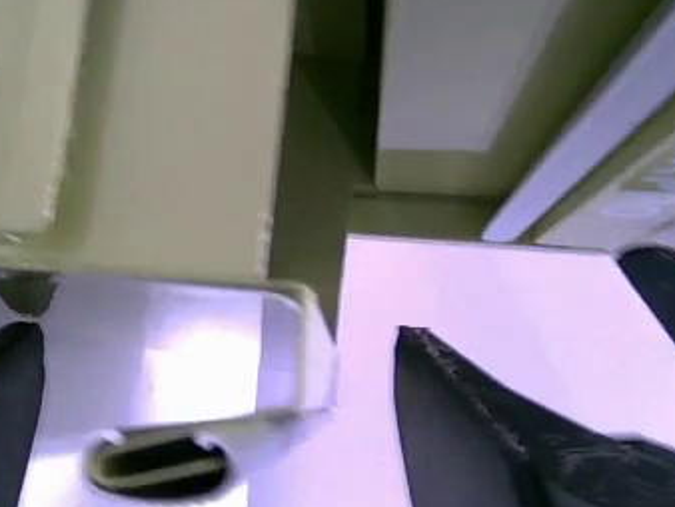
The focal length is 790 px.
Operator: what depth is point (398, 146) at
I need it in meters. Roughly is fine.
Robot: 0.25 meters
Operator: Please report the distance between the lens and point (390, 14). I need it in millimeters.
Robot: 159 millimeters
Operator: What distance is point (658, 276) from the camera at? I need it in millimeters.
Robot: 261 millimeters
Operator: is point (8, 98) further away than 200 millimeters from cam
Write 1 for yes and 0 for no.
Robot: 0
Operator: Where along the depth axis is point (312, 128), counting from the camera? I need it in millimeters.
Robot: 300 millimeters
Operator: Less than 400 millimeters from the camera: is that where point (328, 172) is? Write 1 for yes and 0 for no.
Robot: 1
